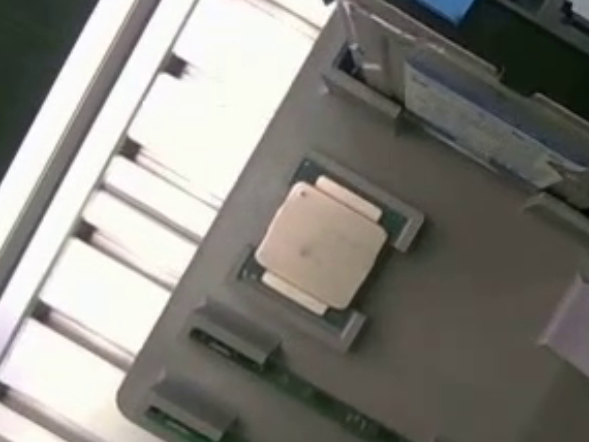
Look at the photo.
what depth is point 17,9 at
I need it in mm. Return JSON. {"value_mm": 1276}
What's the distance from my viewpoint to point 490,127? I need it in mm. Return JSON. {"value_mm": 242}
Depth of point 344,104 from the viewer? I need it in mm. Return JSON. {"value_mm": 339}
More than 200mm between the camera and point 443,207? Return JSON. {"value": true}
How far back from the lens is point 193,23? I need it in mm. Return JSON. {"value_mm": 355}
How far apart are point 494,397 and point 344,104 in real space, point to point? I need it in mm. Return JSON. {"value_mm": 136}
What is the distance between the camera and point 494,397? I need it in mm. Return JSON. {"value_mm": 326}
how far is it point 443,207 to point 17,9
I need it in mm. Return JSON. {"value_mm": 1093}
